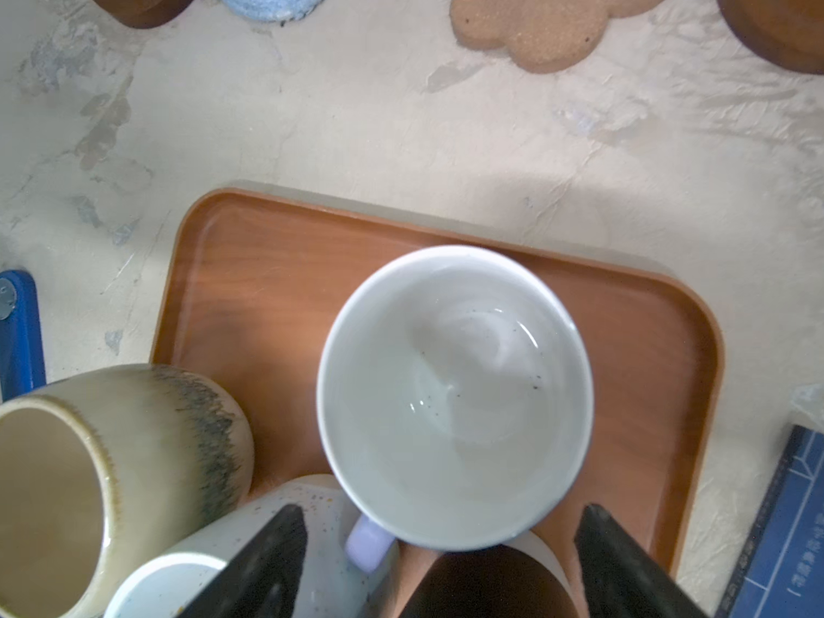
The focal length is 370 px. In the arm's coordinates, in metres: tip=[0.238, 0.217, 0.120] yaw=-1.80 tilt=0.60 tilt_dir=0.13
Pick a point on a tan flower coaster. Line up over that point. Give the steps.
Tan flower coaster: at (551, 32)
Spot straight below the gripper: (484, 439)
Error right in the picture: about 0.041 m
Error up in the picture: about 0.199 m
Picture right, in the arm's axes = (cos(yaw), sin(yaw)) = (cos(-1.80), sin(-1.80)) = (-0.227, -0.974)
Picture up, in the arm's axes = (-sin(yaw), cos(yaw)) = (0.974, -0.227)
Move = error right * picture right + error up * picture up = 0.041 * (-0.227, -0.974) + 0.199 * (0.974, -0.227) = (0.185, -0.085) m
Goal = tip + move = (0.238, 0.217) + (0.185, -0.085) = (0.423, 0.132) m
Distance to move = sqrt(0.185^2 + (-0.085)^2) = 0.204 m
Lined up before moving (within 0.02 m)? 0.204 >= 0.02, so no
